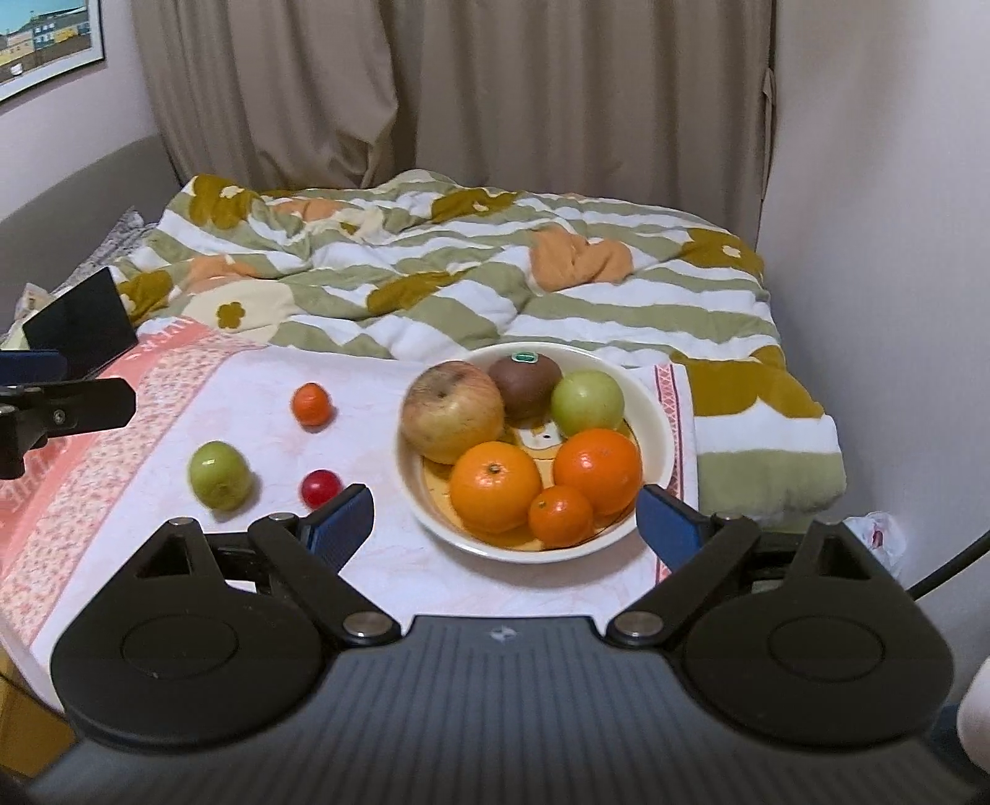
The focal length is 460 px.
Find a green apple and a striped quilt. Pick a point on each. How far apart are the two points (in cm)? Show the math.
Green apple: pixel (586, 400), depth ≈ 32.0 cm
Striped quilt: pixel (417, 267), depth ≈ 94.6 cm
Difference across the image ≈ 34.7 cm
Depth difference = 94.6 − 32.0 = 62.6 cm
Total distance = √(difference across the image² + depth difference²) = √(34.7² + 62.6²) = 71.6 cm
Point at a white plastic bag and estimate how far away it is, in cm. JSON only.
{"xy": [878, 532], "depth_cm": 49.4}
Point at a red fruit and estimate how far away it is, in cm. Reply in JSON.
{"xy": [321, 485], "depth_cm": 30.0}
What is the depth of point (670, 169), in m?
1.272
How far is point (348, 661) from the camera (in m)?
0.049
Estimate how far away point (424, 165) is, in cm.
137.8
